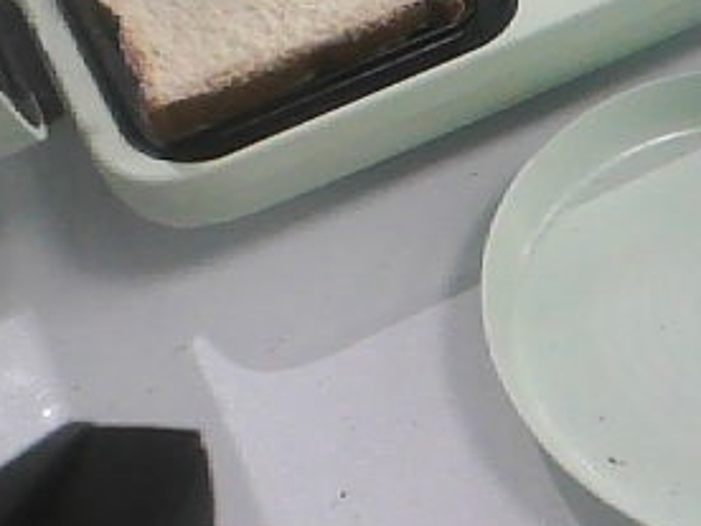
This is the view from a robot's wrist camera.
**Question:** Camera distance of the point at [641, 280]?
(1) 0.660 m
(2) 0.246 m
(3) 0.403 m
(4) 1.082 m
**Answer:** 3

**Question:** How far is the point at [415, 204] from where the picture was taken?
(1) 0.632 m
(2) 0.439 m
**Answer:** 2

**Question:** How far does the point at [562, 174] lie from the point of view of this shot?
(1) 0.421 m
(2) 0.152 m
(3) 0.253 m
**Answer:** 1

**Question:** How far into the scene is the point at [49, 3], counting from the camera?
(1) 1.253 m
(2) 0.431 m
(3) 0.735 m
**Answer:** 2

**Question:** What's the length of the vector from the point at [405, 95] to the point at [641, 280]?
(1) 0.298 m
(2) 0.172 m
(3) 0.518 m
(4) 0.099 m
**Answer:** 4

